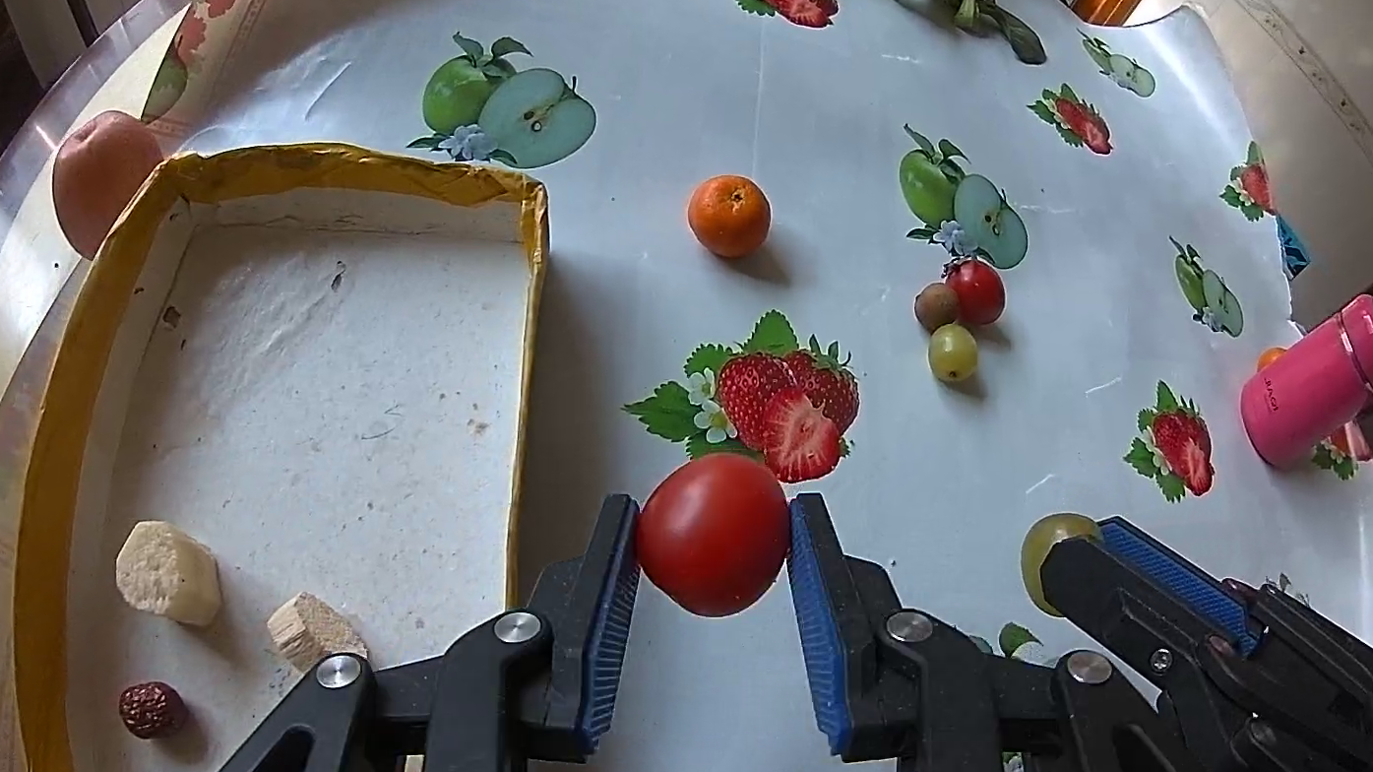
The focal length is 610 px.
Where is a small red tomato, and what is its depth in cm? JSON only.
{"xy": [717, 525], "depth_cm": 10.9}
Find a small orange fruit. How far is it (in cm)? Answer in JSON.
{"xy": [727, 209], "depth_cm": 24.8}
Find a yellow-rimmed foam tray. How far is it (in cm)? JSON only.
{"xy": [295, 355], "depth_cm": 19.9}
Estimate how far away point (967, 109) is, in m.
0.351
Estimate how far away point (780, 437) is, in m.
0.235
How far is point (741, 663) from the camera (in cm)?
19.1
